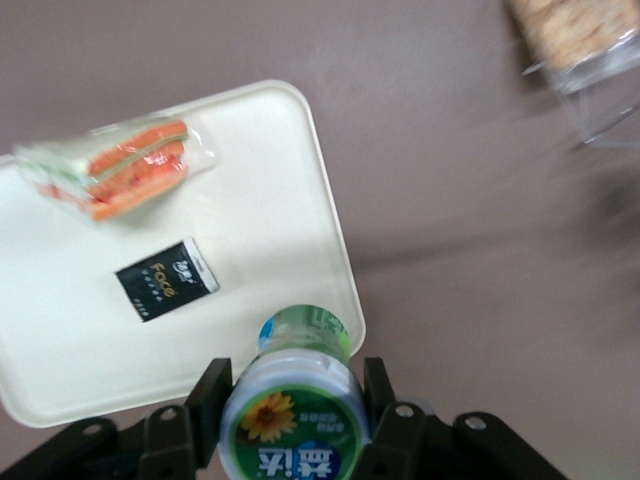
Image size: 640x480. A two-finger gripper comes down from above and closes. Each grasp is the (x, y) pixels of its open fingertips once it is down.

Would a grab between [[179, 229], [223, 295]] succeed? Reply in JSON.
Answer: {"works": true}

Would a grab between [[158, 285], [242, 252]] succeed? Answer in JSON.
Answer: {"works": false, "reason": "finger_hits_object"}

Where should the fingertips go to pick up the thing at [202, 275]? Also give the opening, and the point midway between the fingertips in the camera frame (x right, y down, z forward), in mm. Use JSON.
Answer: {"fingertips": [[154, 244], [190, 307]], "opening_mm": 69, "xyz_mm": [-145, 34, 368]}

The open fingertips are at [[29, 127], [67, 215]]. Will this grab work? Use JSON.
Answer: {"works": true}

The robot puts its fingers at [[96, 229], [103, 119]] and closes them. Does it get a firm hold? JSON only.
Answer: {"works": true}

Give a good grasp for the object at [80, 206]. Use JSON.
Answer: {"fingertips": [[67, 134], [116, 226]]}

